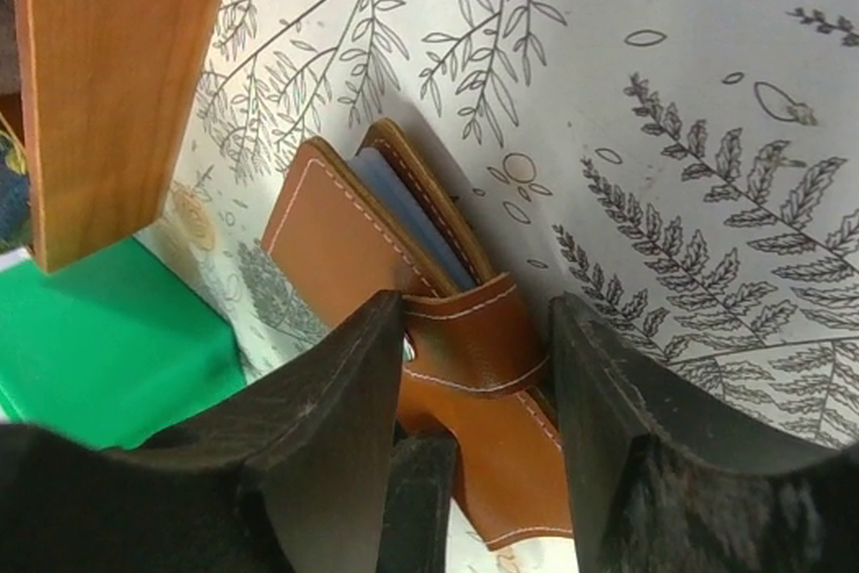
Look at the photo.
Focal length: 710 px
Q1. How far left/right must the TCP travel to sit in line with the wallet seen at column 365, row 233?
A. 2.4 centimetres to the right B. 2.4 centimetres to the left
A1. B.

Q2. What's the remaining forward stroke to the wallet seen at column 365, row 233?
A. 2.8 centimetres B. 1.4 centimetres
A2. B.

